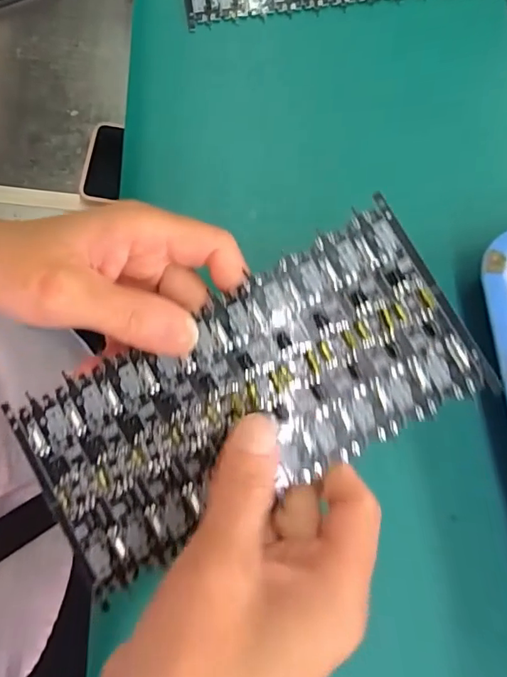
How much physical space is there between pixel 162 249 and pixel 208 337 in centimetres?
3.7

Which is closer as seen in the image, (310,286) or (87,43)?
(310,286)

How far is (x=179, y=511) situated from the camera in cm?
19.3

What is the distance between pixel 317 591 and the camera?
16.1 centimetres

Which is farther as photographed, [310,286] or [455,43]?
[455,43]

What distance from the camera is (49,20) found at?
0.45 metres

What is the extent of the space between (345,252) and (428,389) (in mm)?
57

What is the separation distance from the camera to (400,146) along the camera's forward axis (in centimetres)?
35.2

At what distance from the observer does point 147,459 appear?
191 mm

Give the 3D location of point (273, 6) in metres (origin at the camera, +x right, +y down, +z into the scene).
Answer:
(0.012, -0.193, 0.262)

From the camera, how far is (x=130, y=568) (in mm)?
193

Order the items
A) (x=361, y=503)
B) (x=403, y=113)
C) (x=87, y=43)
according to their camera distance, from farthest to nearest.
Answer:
(x=87, y=43)
(x=403, y=113)
(x=361, y=503)

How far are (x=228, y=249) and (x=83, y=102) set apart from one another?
14.19 inches

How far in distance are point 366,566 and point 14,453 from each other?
276mm

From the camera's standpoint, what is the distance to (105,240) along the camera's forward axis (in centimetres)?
17.3

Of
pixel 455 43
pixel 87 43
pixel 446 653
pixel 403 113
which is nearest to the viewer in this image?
pixel 446 653

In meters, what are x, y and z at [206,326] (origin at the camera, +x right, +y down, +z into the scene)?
(-0.019, -0.006, 0.188)

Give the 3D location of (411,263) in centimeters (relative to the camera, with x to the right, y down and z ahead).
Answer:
(5.7, -3.0, 19.1)

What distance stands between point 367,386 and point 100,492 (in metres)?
0.11

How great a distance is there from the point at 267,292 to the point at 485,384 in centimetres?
8.4

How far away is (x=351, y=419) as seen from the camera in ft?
0.64

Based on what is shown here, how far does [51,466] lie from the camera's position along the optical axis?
0.19 metres

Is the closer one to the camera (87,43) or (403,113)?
(403,113)
